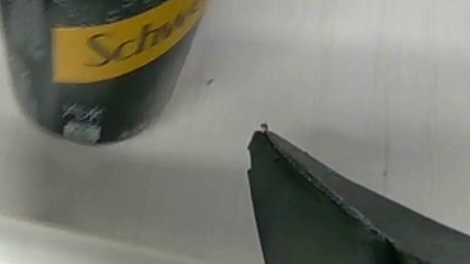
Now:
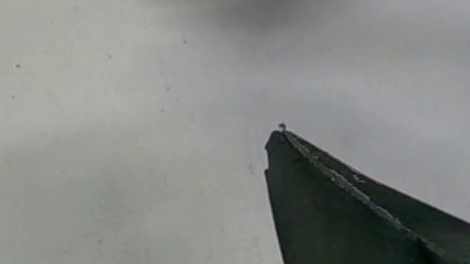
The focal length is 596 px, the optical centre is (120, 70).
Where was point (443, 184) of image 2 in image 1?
out of view
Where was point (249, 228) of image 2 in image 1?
out of view
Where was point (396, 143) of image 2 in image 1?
out of view
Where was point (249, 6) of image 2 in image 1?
out of view
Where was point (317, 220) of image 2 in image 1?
on the gripper
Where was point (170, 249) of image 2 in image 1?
out of view
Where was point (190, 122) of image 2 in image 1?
out of view
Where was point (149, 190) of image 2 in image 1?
out of view
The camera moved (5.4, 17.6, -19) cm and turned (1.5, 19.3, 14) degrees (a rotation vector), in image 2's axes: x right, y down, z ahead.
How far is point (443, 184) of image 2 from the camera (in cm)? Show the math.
In image 1: out of view, so can't triangulate
Depth ≈ 43.3 cm
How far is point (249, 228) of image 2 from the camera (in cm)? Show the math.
In image 1: out of view, so can't triangulate
Depth ≈ 38.2 cm
